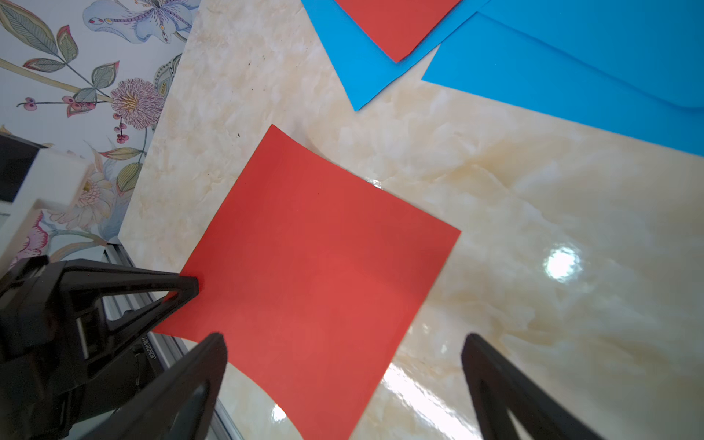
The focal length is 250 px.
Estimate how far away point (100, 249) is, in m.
0.52
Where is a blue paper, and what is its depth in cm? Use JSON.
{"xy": [367, 70], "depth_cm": 22.8}
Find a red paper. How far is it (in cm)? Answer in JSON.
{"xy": [316, 261], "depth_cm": 21.3}
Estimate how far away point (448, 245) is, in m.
0.16
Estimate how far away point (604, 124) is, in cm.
13.3
